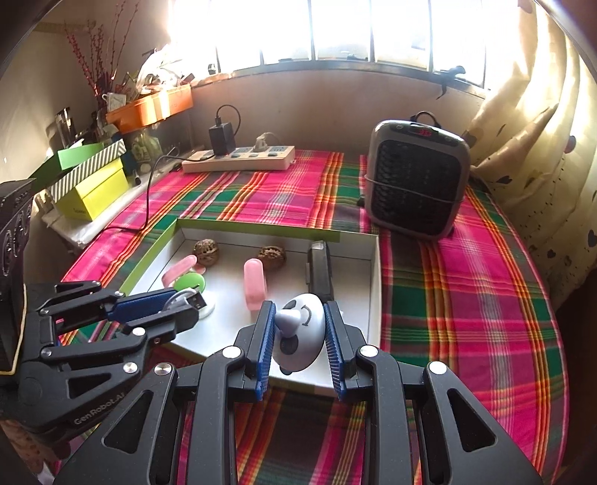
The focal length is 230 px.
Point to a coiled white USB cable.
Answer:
(183,297)

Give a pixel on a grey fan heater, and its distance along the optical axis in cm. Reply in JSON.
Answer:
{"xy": [418, 179], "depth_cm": 21.0}

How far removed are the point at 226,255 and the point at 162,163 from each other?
0.479 meters

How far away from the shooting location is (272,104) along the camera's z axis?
0.504m

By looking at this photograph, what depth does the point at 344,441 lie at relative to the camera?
0.384 feet

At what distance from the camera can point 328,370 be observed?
0.520ft

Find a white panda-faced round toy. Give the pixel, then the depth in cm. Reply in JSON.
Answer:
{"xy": [302, 336], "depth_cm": 10.3}

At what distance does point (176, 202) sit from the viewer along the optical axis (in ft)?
1.205

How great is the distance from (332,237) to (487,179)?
0.421 meters

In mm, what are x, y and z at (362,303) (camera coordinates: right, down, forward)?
(60, 48, 200)

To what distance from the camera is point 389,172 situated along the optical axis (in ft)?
0.733

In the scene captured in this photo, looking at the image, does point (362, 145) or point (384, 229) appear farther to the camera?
point (362, 145)

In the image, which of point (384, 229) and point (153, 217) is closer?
point (384, 229)

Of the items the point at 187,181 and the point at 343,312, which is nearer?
the point at 343,312

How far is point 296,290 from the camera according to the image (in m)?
0.215

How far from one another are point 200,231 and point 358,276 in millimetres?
192

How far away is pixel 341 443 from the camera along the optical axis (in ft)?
0.382

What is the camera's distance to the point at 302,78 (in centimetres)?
44.1

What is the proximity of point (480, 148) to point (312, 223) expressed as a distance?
413 millimetres

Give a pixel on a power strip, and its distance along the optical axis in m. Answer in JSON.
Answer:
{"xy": [239, 159], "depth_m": 0.422}

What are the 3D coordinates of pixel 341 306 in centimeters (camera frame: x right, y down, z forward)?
(4.0, 5.1, 19.9)
